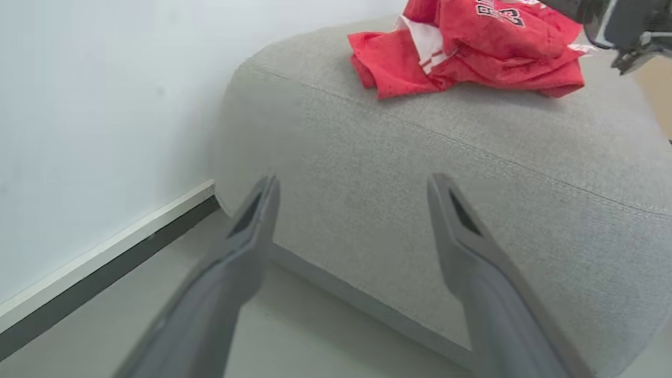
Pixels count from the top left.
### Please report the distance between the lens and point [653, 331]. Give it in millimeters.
311 mm

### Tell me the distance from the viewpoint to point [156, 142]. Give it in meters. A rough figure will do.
0.50 m

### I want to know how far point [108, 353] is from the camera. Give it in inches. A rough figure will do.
16 in

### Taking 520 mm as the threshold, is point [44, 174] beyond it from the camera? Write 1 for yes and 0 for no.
0

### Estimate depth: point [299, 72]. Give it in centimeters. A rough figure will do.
40 cm

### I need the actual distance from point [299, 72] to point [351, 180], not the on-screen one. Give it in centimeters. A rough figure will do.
13 cm

